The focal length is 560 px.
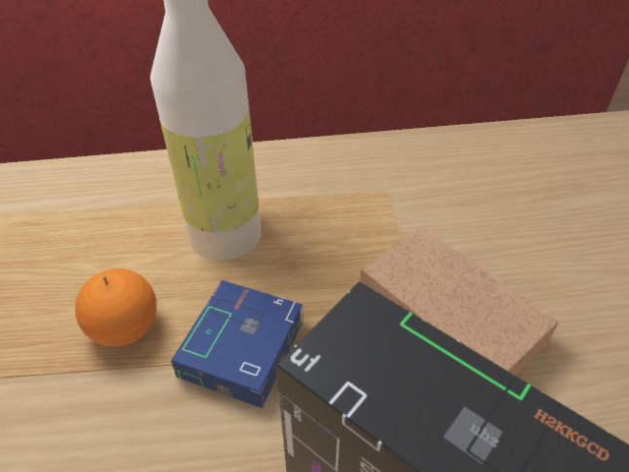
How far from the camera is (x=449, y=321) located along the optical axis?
46.9cm

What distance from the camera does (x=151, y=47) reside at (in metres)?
0.840

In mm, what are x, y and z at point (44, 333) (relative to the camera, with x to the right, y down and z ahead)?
(-242, 88, 501)

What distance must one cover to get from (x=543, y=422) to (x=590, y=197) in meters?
0.470

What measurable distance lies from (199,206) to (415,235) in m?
0.204

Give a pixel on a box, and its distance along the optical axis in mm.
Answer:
(460,300), 484 mm

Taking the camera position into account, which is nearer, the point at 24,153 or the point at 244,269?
the point at 244,269

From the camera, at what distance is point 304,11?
831 millimetres

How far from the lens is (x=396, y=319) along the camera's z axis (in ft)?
0.845

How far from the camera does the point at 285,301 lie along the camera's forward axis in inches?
19.36

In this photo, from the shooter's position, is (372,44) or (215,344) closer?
(215,344)

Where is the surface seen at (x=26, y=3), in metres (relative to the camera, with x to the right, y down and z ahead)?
(-0.398, -0.321, 0.771)

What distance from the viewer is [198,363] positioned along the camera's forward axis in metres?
0.449

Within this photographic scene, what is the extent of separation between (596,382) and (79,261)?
0.486 m

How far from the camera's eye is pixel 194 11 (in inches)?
15.90

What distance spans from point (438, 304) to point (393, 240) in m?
0.114

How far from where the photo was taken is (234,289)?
0.501 meters

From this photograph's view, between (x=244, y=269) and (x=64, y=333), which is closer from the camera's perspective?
(x=64, y=333)
